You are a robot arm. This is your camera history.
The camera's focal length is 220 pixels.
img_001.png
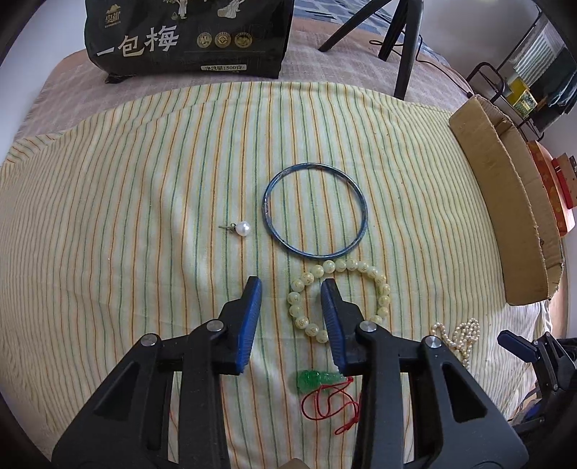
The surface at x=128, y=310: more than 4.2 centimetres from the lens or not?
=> yes
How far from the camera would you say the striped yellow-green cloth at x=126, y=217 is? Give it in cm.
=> 12.0 centimetres
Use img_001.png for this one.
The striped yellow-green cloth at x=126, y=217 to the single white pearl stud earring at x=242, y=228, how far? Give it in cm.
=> 8.2 centimetres
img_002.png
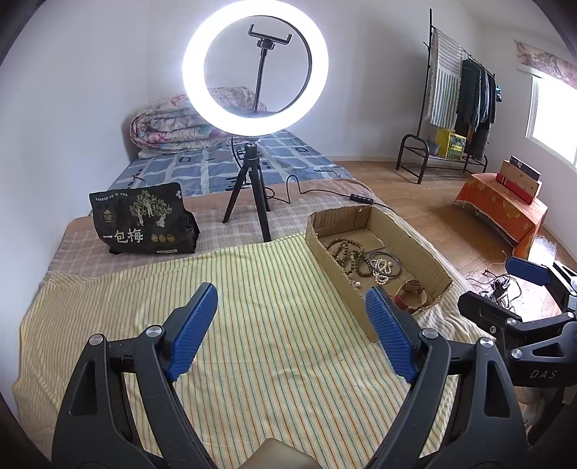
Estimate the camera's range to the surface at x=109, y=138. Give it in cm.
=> 69.3 centimetres
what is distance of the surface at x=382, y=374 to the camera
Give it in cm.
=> 23.4 centimetres
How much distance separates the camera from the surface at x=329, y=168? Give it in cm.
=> 88.5 centimetres
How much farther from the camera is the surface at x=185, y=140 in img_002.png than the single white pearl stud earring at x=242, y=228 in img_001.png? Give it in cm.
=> 88.2 centimetres
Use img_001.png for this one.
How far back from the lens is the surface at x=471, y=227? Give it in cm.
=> 16.9 centimetres
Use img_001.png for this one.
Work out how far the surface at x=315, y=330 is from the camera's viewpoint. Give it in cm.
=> 11.8 centimetres
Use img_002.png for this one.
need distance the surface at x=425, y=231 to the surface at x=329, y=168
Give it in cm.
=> 69.1 centimetres
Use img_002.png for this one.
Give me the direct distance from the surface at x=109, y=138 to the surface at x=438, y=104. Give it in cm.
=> 232.5 centimetres
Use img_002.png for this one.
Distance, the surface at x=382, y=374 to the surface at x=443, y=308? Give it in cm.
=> 18.8 centimetres
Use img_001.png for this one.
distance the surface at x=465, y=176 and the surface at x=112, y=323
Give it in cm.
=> 34.9 centimetres
